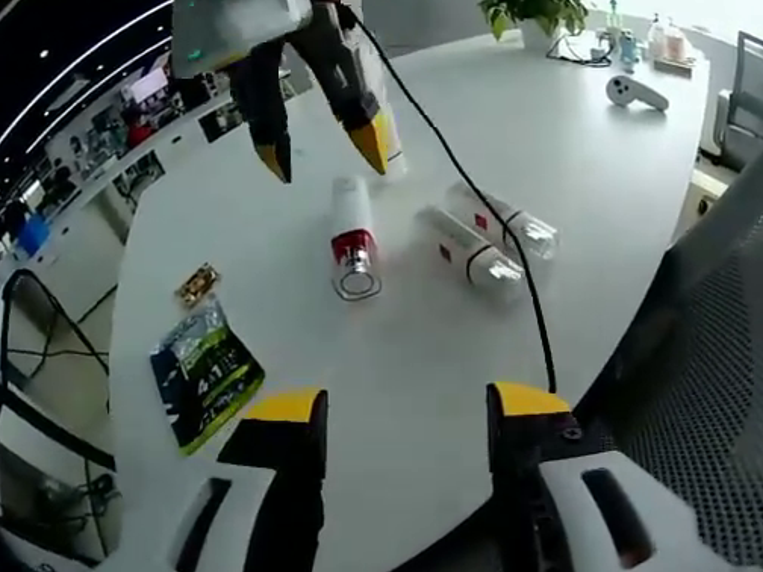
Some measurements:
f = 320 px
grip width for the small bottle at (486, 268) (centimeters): 3
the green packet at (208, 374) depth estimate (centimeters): 24
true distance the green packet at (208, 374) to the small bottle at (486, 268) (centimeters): 26
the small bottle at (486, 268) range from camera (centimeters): 24
